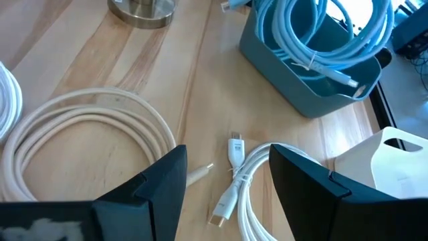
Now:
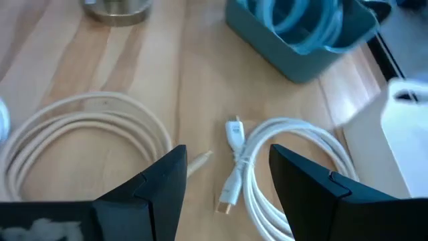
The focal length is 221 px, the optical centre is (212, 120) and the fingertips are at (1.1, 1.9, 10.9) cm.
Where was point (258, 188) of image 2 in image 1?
[251, 207]
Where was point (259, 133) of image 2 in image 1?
[258, 154]
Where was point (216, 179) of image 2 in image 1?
[213, 193]
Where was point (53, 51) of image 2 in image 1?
[74, 41]
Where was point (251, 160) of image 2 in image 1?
[248, 178]
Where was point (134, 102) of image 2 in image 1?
[144, 103]
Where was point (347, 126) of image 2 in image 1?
[339, 161]
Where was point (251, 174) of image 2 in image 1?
[247, 192]
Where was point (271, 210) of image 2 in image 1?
[261, 230]
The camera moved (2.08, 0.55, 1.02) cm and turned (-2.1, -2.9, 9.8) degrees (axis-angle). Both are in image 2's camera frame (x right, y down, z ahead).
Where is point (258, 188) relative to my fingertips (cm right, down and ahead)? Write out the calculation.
Same point in image 1: (251, 207)
Lens distortion: small
Corrected for the turn = (251, 207) rotated by (2.1, 2.9, -9.8) degrees = (276, 190)
Shift in x = 276 − 258 = 18 px
Pixels from centre = 276 − 212 = 64 px
Depth = (focal length × move right − pixels from centre × move ahead) / shift = (221 × 2.08 − 64 × 1.02) / 18 = (459.68 − 65.28) / 18 = 394.4 / 18 = 21.9 cm
Right of the camera = (x − centre x) × depth / focal length = (258 − 212) × 21.9 / 221 = 4.6 cm
Down from the camera = (y − centre y) × depth / focal length = (188 − 120) × 21.9 / 221 = 6.7 cm
From the fingertips = (right, down, depth) − fingertips = (4.6, 6.7, 21.9) − (1.1, 1.9, 10.9) = (3.5, 4.8, 11.0) cm
Between the fingers? no
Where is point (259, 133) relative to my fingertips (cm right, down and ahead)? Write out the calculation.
Same point in image 1: (258, 154)
Lens distortion: small
Corrected for the turn = (258, 154) rotated by (2.1, 2.9, -9.8) degrees = (274, 137)
Shift in x = 274 − 259 = 15 px
Pixels from centre = 274 − 212 = 62 px
Depth = (focal length × move right − pixels from centre × move ahead) / shift = (221 × 2.08 − 62 × 1.02) / 15 = (459.68 − 63.24) / 15 = 396.44 / 15 = 26.4 cm
Right of the camera = (x − centre x) × depth / focal length = (259 − 212) × 26.4 / 221 = 5.6 cm
Down from the camera = (y − centre y) × depth / focal length = (133 − 120) × 26.4 / 221 = 1.6 cm
From the fingertips = (right, down, depth) − fingertips = (5.6, 1.6, 26.4) − (1.1, 1.9, 10.9) = (4.5, -0.3, 15.5) cm
Between the fingers? no
